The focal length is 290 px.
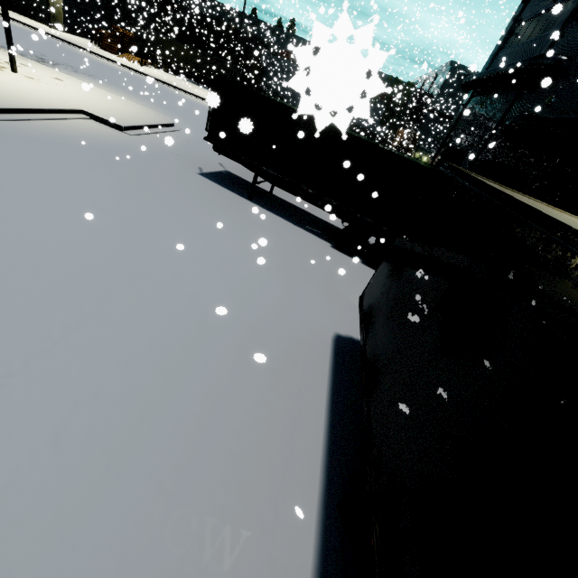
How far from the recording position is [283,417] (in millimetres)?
4633

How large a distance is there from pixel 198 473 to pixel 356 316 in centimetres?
524

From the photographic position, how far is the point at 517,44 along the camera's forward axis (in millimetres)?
18938

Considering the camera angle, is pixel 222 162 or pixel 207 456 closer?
pixel 207 456

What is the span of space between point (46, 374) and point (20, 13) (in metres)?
55.1

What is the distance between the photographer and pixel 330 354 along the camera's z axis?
6168 millimetres

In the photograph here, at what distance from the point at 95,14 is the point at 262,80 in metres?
25.3

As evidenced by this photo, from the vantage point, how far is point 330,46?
0.55 metres

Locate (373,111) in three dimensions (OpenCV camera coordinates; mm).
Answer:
(15157, -31854, 51875)

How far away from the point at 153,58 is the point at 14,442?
162 feet

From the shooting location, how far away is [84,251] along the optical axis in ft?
20.1

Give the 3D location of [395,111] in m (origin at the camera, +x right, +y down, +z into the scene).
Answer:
(18.75, -31.36, 51.06)

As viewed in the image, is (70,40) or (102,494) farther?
(70,40)

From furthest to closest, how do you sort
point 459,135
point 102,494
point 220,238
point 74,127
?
point 459,135 > point 74,127 > point 220,238 > point 102,494

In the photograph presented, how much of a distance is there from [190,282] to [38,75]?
1789 cm

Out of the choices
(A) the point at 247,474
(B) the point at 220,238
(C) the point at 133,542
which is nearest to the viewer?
(C) the point at 133,542

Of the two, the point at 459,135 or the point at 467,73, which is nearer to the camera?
the point at 459,135

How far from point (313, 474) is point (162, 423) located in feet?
7.34

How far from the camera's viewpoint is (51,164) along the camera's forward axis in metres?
8.65

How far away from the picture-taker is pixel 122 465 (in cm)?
344

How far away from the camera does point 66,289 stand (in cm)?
520

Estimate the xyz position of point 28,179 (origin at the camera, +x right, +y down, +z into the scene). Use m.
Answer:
(-6.88, -2.90, 7.63)

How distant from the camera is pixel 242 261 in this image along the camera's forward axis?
796 cm
